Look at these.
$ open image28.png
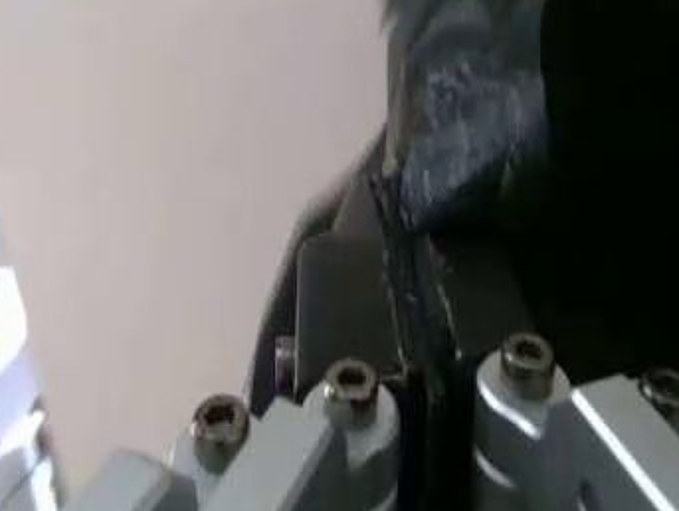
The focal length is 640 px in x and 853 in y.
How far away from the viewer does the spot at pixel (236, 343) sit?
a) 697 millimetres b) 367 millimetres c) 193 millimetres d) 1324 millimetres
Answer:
b)
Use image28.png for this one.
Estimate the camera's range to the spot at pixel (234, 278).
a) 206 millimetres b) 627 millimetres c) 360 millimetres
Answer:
c)
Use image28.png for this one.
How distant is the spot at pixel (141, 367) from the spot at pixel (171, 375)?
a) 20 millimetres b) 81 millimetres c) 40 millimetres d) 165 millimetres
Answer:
c)
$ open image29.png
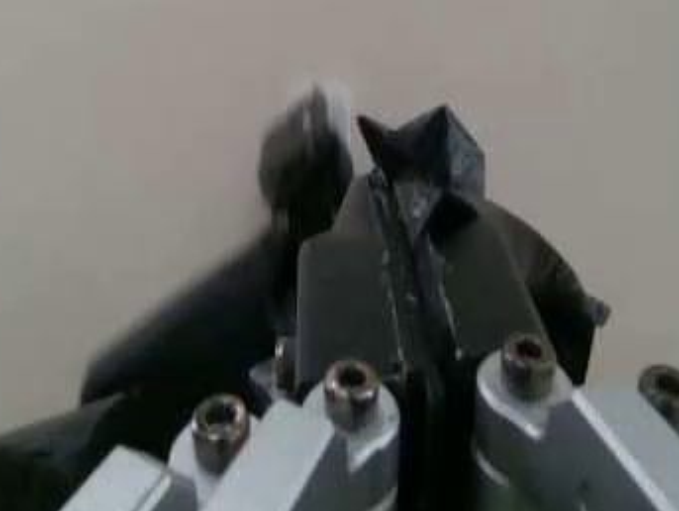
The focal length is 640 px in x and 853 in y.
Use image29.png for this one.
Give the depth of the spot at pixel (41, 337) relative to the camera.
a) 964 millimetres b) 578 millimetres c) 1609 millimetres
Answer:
b)
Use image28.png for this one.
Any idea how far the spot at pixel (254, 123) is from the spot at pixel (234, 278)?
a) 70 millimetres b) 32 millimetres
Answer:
a)
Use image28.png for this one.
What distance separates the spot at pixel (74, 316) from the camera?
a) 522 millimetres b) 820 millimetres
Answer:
a)
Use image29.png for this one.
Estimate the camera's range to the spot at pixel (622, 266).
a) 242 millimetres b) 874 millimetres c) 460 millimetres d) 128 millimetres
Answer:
c)
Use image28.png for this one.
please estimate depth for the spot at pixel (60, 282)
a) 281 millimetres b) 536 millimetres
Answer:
b)
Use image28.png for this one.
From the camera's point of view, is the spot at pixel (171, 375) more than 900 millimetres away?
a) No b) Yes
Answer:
a)
